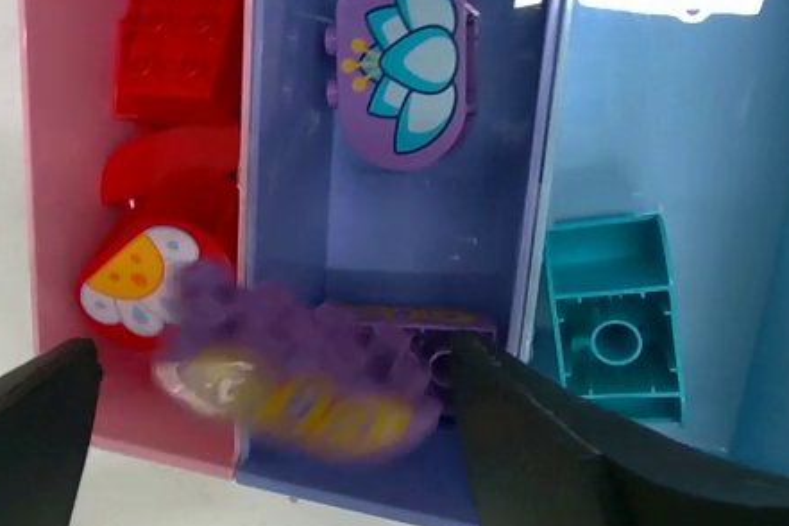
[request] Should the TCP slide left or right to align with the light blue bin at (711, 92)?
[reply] Right.
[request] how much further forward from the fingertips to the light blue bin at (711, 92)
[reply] 3.6 inches.
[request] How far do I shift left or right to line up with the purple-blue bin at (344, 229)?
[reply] Right 0.9 inches.
